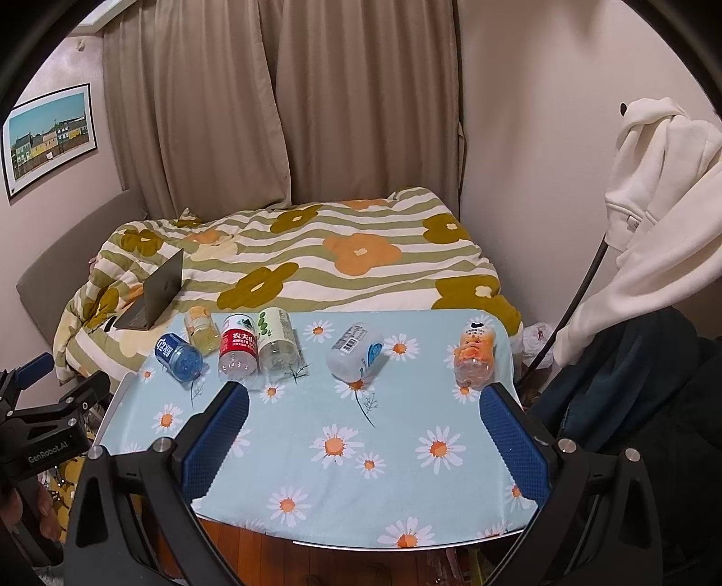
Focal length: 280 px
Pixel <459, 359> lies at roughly 368mm from the camera.
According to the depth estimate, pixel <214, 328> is 461mm from the camera.
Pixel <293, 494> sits 276mm from the camera.
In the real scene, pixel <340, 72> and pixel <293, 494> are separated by 1690mm, point to point.
